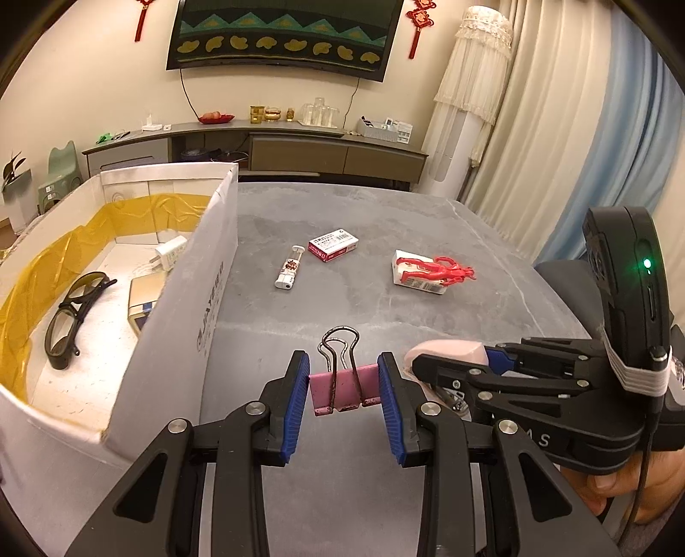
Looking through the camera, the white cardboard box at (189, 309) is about 15 cm away.
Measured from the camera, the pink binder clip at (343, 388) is 11 cm away.
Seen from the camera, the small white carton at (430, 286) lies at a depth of 35 cm.
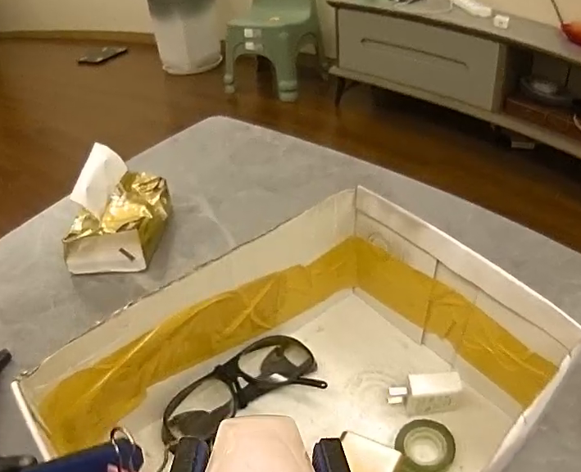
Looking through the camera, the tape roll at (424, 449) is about 35 cm away.
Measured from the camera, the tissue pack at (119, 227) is 52 cm away.
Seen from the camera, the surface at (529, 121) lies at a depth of 147 cm.
